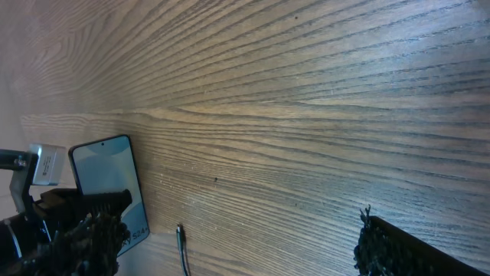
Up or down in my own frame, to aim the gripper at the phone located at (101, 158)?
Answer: Shift down.
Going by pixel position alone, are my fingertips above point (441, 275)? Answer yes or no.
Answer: Yes.
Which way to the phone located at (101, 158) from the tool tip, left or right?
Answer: The answer is left.
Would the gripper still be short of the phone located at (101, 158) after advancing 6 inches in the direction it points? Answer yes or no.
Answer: Yes
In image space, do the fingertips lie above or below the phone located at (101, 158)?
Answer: In the photo, the fingertips are below the phone located at (101, 158).
